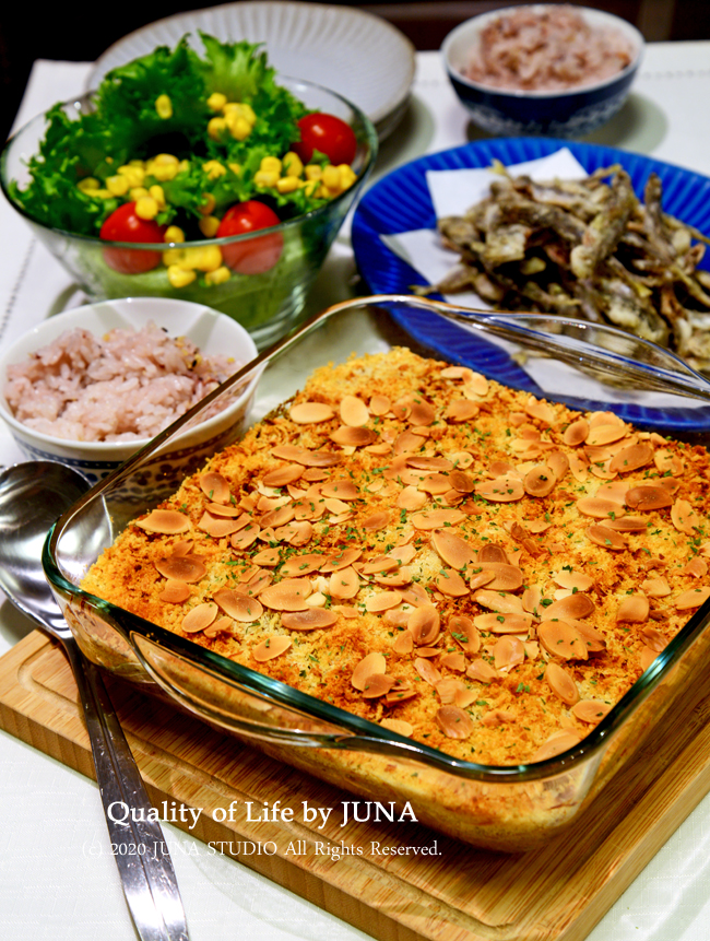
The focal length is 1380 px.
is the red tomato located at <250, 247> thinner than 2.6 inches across Yes
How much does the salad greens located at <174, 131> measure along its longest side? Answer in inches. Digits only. 6.0
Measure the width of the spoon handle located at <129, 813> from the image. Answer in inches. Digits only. 0.7
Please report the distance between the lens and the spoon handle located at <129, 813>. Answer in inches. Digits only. 19.8
